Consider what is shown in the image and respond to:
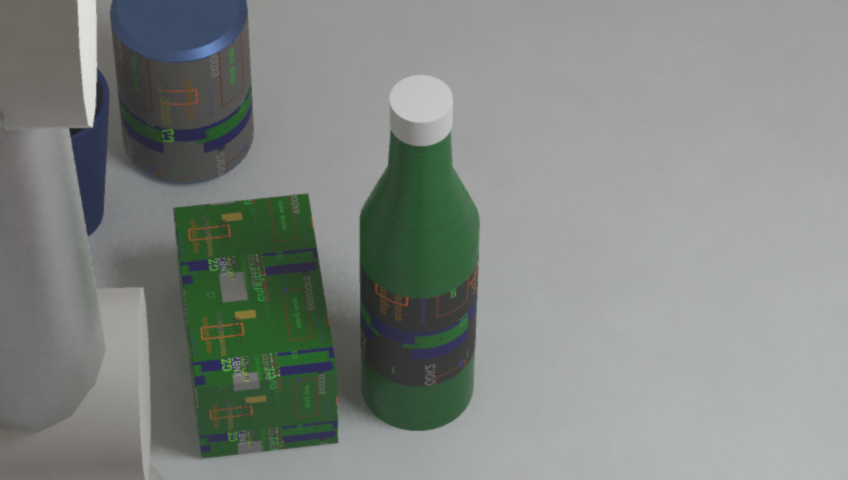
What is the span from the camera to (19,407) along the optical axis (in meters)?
1.391

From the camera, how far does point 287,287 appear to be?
161.1 cm

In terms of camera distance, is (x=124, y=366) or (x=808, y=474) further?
(x=808, y=474)

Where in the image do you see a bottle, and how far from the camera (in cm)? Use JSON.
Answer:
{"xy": [418, 269], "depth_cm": 152.6}

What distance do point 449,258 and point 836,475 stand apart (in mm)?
249

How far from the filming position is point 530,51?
1802 mm

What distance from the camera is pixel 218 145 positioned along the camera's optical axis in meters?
1.715

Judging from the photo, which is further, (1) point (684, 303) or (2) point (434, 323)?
(1) point (684, 303)

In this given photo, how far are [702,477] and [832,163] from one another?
0.230 m

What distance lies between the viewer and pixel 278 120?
5.798 ft

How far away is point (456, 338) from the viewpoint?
62.29 inches

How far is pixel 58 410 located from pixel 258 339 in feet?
0.674

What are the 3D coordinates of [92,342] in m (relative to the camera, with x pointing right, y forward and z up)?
(-0.147, 1.383, -0.046)

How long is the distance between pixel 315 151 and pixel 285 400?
0.209 m

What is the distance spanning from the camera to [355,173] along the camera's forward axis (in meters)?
1.743

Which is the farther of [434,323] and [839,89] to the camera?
[839,89]

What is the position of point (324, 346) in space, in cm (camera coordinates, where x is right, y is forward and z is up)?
(-5.1, 158.8, -5.4)

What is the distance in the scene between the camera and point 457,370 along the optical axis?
5.267ft
